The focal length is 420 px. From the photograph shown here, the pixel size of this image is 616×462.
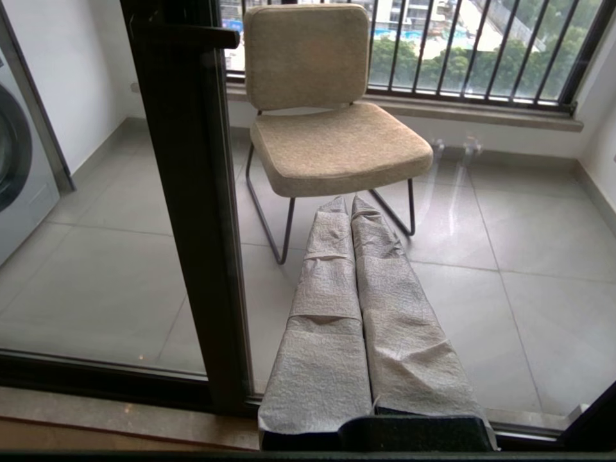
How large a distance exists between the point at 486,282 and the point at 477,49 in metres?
1.188

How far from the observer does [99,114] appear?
1997mm

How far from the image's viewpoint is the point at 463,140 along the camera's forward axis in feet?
7.064

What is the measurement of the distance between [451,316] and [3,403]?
1366mm

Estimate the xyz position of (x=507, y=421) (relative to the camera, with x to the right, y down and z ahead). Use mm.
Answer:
(559, 535, 1150)

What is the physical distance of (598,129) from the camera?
2012mm

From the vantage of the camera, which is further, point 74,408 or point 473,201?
point 473,201

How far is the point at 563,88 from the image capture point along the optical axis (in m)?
2.081

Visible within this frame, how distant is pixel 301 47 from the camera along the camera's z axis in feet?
5.293

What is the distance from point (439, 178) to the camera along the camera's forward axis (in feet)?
6.615

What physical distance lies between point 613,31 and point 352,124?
125.2 cm

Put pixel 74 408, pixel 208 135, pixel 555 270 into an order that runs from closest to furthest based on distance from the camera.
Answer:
pixel 208 135 → pixel 74 408 → pixel 555 270

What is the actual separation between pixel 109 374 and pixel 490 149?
197.6 centimetres

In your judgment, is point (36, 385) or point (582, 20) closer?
point (36, 385)

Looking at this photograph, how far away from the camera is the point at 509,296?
59.19 inches

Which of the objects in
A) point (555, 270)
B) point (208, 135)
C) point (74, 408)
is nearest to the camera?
point (208, 135)

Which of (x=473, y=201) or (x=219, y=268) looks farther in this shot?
(x=473, y=201)

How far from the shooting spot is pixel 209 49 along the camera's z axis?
0.494 meters

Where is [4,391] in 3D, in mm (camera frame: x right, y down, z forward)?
(-844, 446, 1166)

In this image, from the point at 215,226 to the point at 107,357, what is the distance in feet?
2.888

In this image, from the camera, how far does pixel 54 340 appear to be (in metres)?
1.333

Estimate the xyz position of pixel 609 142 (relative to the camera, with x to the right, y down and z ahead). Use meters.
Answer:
(1.401, -0.412, 1.926)

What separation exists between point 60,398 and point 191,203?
88.5 cm
